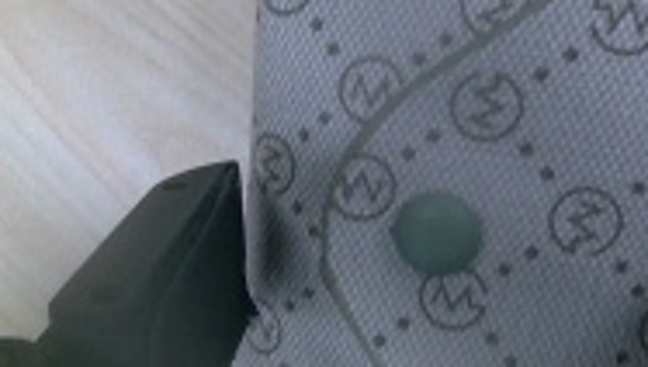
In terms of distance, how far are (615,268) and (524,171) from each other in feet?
0.053

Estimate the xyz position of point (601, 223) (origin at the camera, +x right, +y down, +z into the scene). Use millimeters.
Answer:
(33, 5, 86)

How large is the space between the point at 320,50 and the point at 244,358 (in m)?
0.048

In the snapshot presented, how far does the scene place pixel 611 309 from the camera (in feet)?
0.289

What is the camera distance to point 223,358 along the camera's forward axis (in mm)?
93

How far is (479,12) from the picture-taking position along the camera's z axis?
8.8 cm

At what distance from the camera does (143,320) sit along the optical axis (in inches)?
2.78

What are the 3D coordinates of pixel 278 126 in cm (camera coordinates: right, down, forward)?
(-0.6, -0.8, 10.2)

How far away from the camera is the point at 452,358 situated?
9.3cm

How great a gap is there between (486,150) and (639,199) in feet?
0.061

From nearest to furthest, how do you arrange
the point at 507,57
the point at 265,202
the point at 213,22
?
1. the point at 507,57
2. the point at 265,202
3. the point at 213,22

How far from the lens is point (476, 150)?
0.087 meters

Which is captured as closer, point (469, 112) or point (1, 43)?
point (469, 112)

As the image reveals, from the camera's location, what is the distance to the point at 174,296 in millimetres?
75

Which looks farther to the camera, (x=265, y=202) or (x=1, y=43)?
(x=1, y=43)

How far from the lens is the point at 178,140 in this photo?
0.130 meters

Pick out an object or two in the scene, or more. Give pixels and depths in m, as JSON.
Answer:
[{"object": "snap button", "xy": [431, 230], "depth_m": 0.089}, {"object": "grey monogrammed key pouch", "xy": [490, 219], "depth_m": 0.088}]
